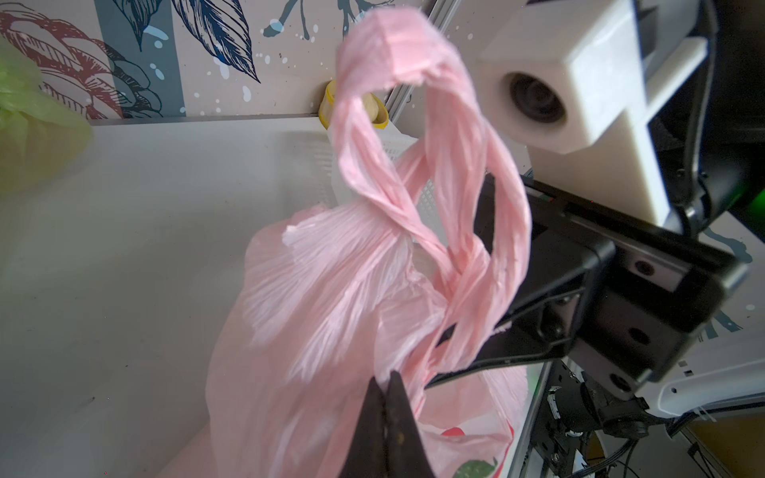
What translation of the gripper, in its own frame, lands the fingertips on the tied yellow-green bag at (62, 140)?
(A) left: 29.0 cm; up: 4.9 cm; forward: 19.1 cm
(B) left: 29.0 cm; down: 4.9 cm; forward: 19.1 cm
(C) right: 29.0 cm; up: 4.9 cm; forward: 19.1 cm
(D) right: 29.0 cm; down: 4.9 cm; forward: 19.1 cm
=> A
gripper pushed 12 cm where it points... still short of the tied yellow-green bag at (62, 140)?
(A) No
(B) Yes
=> B
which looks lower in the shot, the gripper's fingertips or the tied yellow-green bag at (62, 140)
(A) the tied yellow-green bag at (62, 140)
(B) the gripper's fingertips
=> B
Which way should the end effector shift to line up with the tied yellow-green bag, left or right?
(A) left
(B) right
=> A
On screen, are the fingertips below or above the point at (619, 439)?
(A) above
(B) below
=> A
